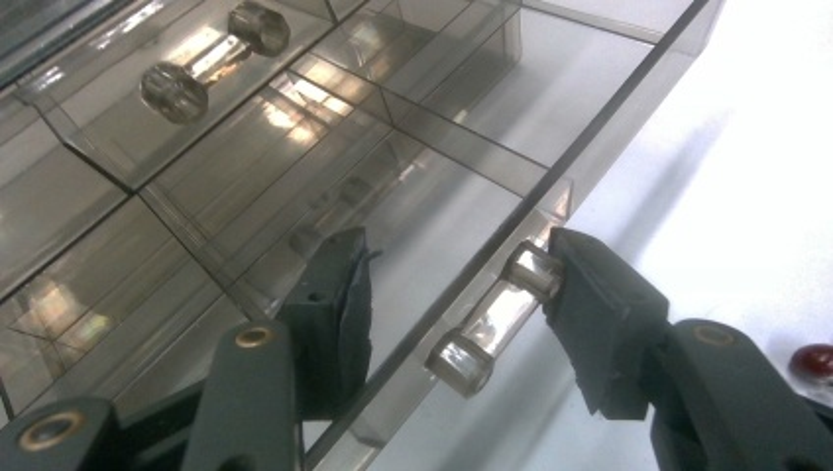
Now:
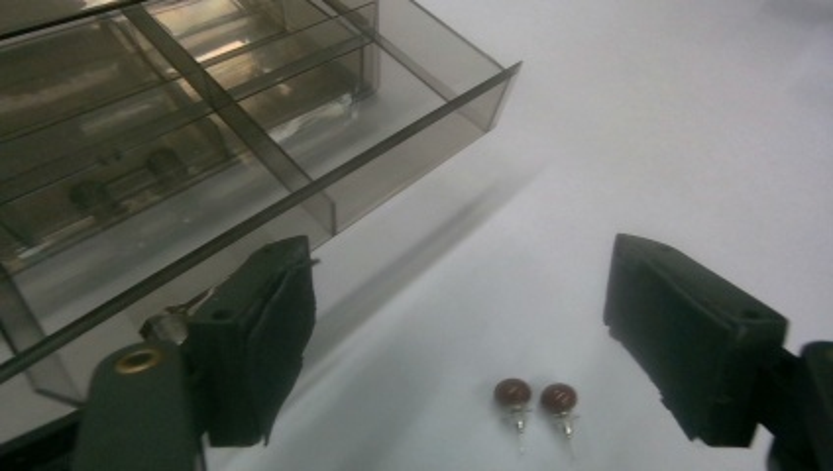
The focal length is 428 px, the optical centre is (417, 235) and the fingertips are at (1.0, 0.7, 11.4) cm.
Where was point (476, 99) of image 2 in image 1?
[687, 28]
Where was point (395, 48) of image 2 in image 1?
[552, 5]
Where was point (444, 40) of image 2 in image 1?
out of view
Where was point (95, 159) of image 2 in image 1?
[308, 206]
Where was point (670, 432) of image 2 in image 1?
out of view
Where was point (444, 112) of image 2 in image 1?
[657, 55]
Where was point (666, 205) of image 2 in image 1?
out of view
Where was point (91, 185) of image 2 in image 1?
[304, 230]
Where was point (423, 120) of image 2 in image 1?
[638, 71]
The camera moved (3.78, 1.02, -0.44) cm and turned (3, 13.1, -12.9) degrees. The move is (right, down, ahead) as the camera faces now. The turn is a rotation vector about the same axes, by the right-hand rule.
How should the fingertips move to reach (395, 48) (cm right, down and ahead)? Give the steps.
Same point in image 1: (552, 5)
Lens distortion: small
Without the rotation = (552, 5) rotated by (-3, -13.1, 12.9) degrees = (490, 67)
Parallax in x = 490 - 395 = 95 px
Pixels from centre = 490 - 417 = 73 px
Depth = (focal length · move right - pixels from centre · move ahead) / parallax = (428 · 3.78 - 73 · (-0.44)) / 95 = (1617.84 - (-32.12)) / 95 = 1649.96 / 95 = 17.4 cm
Right of the camera = (x - centre x) · depth / focal length = (395 - 417) · 17.4 / 428 = -0.9 cm
Down from the camera = (y - centre y) · depth / focal length = (48 - 235) · 17.4 / 428 = -7.6 cm
Offset = (right, down, depth) - fingertips = (-0.9, -7.6, 17.4) - (1.0, 0.7, 11.4) = (-1.9, -8.3, 6.0) cm
Between the fingers? no
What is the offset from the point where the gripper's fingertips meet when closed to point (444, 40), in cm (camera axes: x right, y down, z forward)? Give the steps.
Same point in image 1: out of view, so can't triangulate
Estimated depth ≈ 15.0 cm
Right of the camera = (x - centre x) · depth / focal length = (444 - 417) · 15.0 / 428 = 0.9 cm
Down from the camera = (y - centre y) · depth / focal length = (40 - 235) · 15.0 / 428 = -6.8 cm
Offset = (right, down, depth) - fingertips = (0.9, -6.8, 15.0) - (1.0, 0.7, 11.4) = (-0.1, -7.5, 3.6) cm
Between the fingers? no
